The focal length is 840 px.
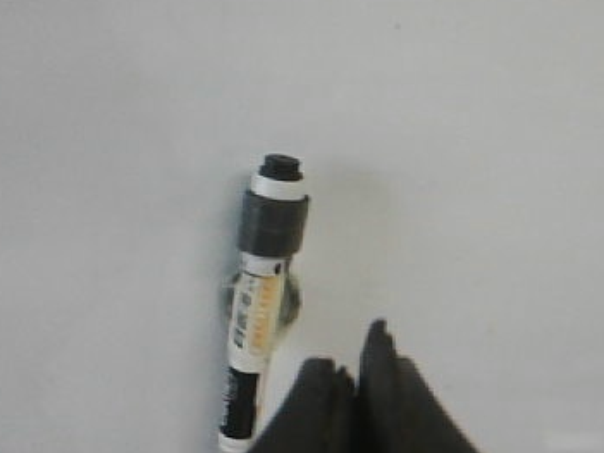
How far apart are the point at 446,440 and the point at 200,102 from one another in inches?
9.01

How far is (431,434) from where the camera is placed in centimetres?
9.7

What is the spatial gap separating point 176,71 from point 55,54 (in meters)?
0.04

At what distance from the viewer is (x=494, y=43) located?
0.30 metres

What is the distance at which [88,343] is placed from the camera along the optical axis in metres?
0.34

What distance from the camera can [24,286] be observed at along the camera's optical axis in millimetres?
336

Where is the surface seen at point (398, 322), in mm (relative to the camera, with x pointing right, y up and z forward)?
(39, -39, 336)

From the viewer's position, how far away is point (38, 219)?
32.6cm

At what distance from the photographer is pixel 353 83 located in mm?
304

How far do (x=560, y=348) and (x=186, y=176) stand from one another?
16.3 cm

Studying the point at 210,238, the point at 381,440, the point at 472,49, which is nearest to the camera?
the point at 381,440

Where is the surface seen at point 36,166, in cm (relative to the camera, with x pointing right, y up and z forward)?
(-9.7, 2.2, 31.9)

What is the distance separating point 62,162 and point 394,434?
0.25 meters

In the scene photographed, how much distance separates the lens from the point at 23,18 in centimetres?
30.1

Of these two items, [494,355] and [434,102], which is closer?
[434,102]

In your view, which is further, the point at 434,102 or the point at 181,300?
the point at 181,300

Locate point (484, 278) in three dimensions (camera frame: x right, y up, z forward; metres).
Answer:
(0.072, -0.020, 0.328)

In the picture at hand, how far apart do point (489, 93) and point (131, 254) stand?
0.15 metres

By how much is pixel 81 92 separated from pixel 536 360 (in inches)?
8.03

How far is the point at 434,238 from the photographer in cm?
32.3

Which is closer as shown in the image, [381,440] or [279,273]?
[381,440]

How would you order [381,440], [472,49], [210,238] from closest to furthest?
[381,440], [472,49], [210,238]

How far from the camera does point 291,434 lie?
0.10 meters
